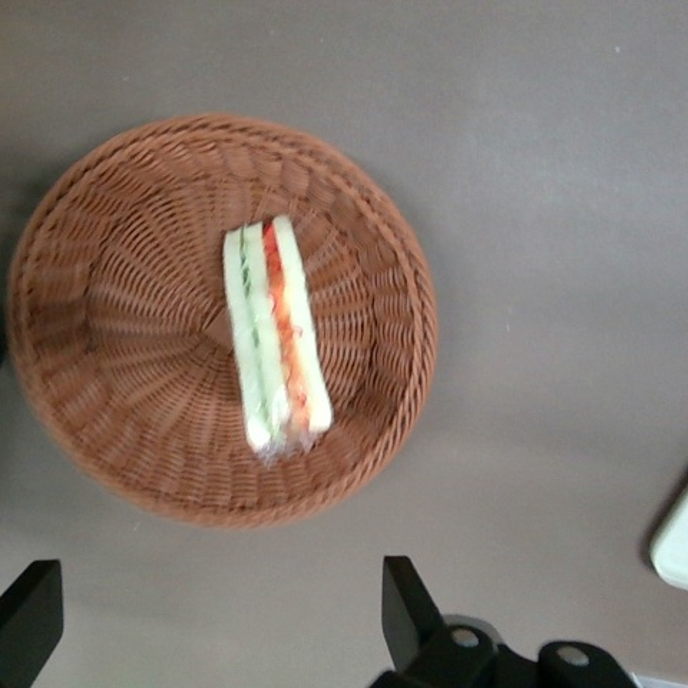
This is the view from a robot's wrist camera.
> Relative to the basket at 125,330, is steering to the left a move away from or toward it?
toward
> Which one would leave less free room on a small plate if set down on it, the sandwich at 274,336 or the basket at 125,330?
the basket
